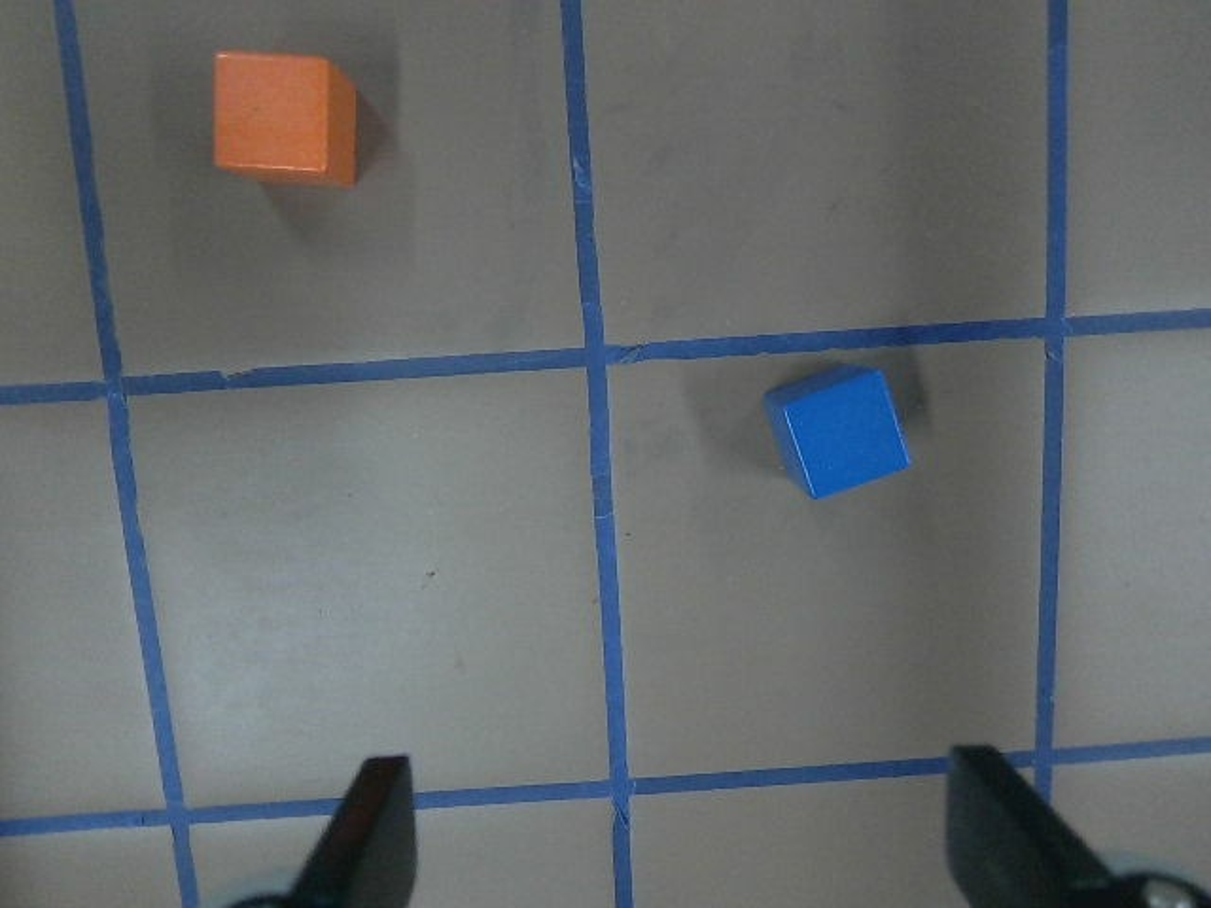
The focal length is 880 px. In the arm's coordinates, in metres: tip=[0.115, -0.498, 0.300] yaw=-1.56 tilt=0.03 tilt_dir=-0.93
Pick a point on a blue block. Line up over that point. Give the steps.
Blue block: at (835, 420)
Going straight down, the gripper lands at: (621, 509)
Error right in the picture ≈ 0.098 m
Error up in the picture ≈ 0.047 m
Picture right, in the arm's axes = (cos(yaw), sin(yaw)) = (cos(-1.56), sin(-1.56)) = (0.011, -1.000)
Picture up, in the arm's axes = (-sin(yaw), cos(yaw)) = (1.000, 0.011)
Move = error right × picture right + error up × picture up = 0.098 × (0.011, -1.000) + 0.047 × (1.000, 0.011) = (0.048, -0.097) m
Target = tip + move = (0.115, -0.498) + (0.048, -0.097) = (0.163, -0.595) m
Distance to move = √(0.048² + (-0.097)²) = 0.108 m
Already lined up (within 0.02 m)? 0.108 ≥ 0.02, so no
